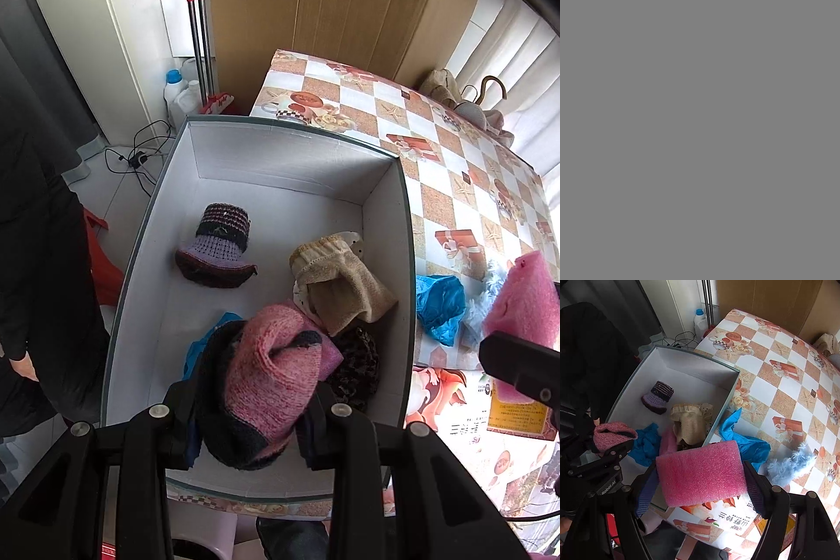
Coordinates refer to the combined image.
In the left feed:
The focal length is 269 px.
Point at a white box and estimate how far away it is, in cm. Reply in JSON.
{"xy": [282, 170], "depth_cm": 26.1}
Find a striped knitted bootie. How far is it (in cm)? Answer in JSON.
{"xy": [218, 246], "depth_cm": 22.5}
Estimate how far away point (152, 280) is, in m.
0.209
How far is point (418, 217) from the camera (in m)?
0.294
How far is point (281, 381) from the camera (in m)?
0.070
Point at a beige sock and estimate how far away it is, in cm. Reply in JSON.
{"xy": [343, 283], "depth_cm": 18.8}
